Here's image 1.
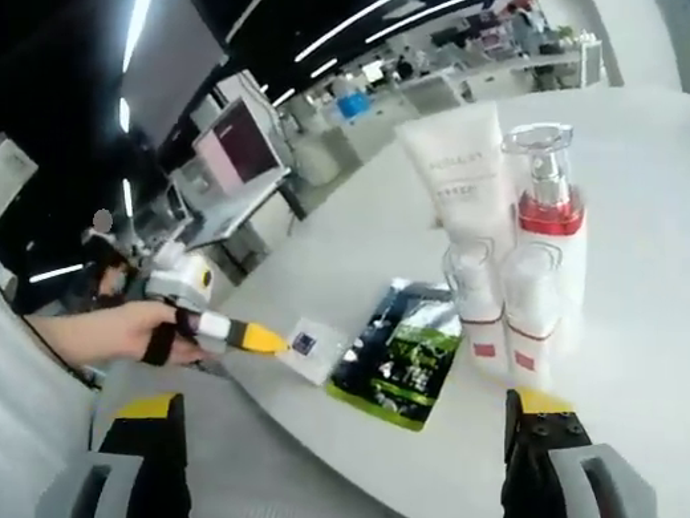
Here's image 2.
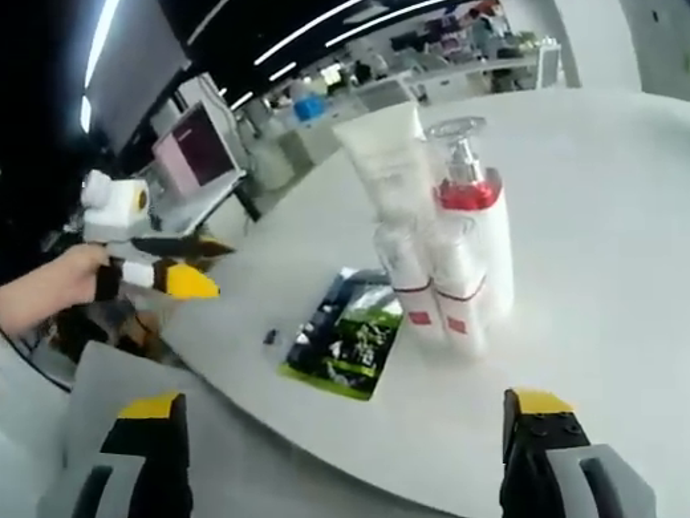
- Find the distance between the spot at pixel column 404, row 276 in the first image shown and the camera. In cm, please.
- 34.9 centimeters.
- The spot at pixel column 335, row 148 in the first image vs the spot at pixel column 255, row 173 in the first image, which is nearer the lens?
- The spot at pixel column 255, row 173 in the first image.
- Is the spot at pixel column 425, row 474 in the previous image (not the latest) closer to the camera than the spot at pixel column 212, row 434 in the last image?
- Yes.
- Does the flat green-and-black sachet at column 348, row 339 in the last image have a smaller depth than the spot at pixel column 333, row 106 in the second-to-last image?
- Yes.
